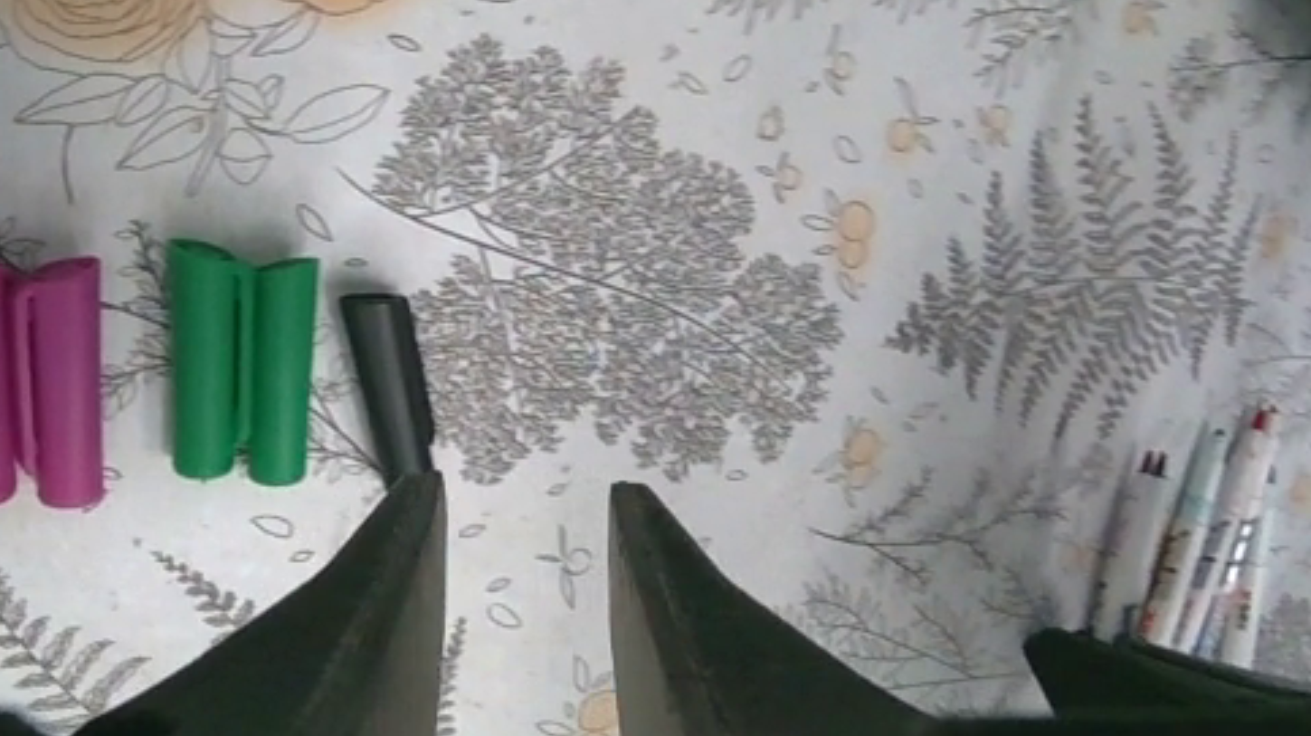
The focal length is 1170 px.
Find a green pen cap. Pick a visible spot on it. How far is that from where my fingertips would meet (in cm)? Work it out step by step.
Where the fingertips would meet: at (534, 505), depth ≈ 14.9 cm
Green pen cap: at (286, 297), depth ≈ 20.5 cm
Forward = object depth − fingertip depth = 20.5 − 14.9 = 5.6 cm
Right of the fingertips ≈ -4.4 cm
Down from the fingertips ≈ -2.9 cm
Total distance = √(forward² + right² + down²) = √(5.6² + (-4.4)² + (-2.9)²) = 7.7 cm
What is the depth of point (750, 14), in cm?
25.1
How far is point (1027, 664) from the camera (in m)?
0.36
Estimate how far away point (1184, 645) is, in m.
0.39
